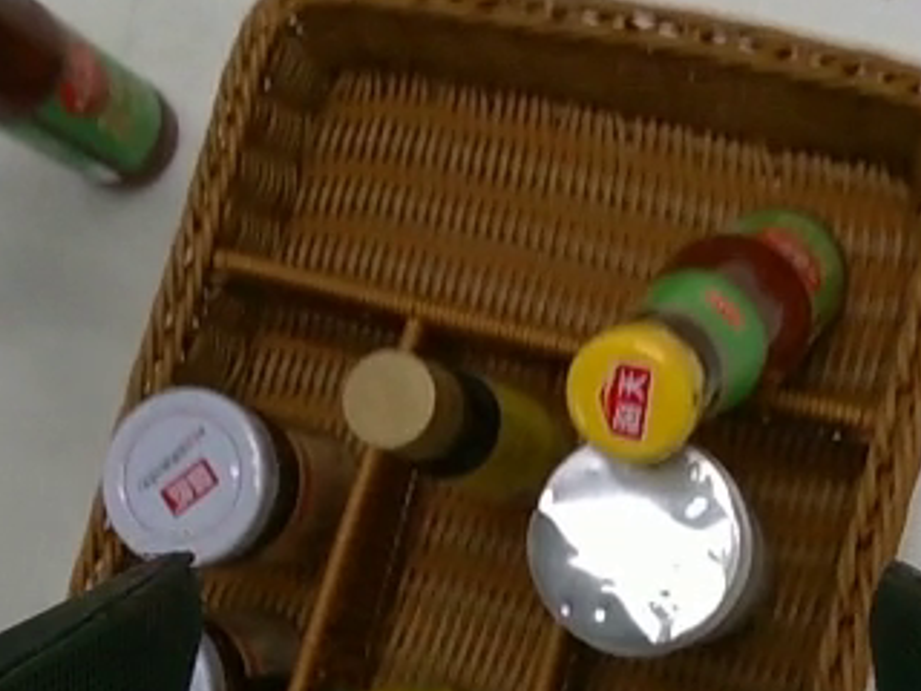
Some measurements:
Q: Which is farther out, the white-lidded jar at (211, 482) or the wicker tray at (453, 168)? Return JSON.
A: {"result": "wicker tray"}
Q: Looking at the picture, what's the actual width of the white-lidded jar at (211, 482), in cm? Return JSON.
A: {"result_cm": 5.5}
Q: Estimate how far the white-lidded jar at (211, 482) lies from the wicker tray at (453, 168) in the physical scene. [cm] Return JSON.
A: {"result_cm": 17.9}
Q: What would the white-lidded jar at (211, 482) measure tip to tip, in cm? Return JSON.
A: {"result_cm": 8.7}
